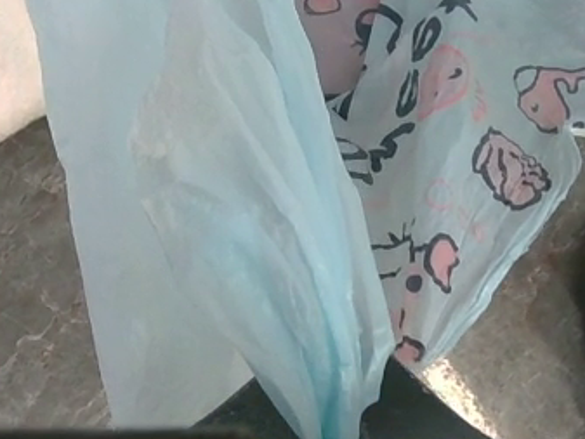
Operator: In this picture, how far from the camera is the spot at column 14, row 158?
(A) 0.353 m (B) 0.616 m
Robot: A
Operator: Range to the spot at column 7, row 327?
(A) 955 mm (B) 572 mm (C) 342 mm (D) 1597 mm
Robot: C
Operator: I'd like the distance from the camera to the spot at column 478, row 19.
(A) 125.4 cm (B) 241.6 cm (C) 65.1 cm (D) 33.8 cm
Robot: D
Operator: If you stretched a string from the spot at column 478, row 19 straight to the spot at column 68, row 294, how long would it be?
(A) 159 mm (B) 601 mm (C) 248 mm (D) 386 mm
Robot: C
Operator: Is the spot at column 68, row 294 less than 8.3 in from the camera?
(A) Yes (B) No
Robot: B
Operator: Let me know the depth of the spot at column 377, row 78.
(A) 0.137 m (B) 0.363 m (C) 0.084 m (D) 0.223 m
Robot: B
